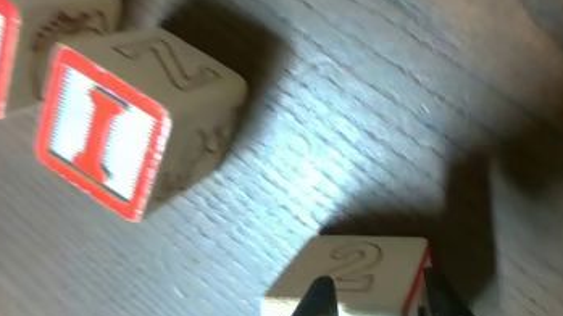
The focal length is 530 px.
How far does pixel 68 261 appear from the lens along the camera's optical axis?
0.597 ft

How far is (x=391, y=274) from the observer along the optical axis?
4.27 inches

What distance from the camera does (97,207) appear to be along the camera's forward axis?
0.168m

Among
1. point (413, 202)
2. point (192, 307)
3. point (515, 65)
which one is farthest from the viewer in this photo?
point (192, 307)

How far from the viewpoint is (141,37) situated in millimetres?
127

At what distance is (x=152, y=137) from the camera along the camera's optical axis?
0.109 m

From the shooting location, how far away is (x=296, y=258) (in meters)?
0.123

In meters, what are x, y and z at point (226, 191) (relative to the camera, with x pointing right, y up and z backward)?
(-0.014, -0.009, -0.144)

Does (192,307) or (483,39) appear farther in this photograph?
(192,307)

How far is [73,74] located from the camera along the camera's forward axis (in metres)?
0.113

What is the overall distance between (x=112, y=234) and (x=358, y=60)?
0.318 feet

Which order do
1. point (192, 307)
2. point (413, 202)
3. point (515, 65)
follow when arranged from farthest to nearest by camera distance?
point (192, 307)
point (413, 202)
point (515, 65)

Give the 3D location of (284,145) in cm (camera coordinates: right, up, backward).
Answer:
(0.1, 0.3, -13.1)

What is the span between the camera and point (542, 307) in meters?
0.115

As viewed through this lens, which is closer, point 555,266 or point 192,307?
point 555,266

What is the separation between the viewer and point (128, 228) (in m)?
0.165

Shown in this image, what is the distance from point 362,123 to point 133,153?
5.0 centimetres

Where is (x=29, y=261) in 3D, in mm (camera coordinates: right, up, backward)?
(-82, -34, -191)

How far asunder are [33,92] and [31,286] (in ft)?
0.301

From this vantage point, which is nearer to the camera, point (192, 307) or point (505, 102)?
point (505, 102)

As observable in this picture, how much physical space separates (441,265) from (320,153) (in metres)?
0.039

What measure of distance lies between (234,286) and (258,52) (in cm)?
6.8
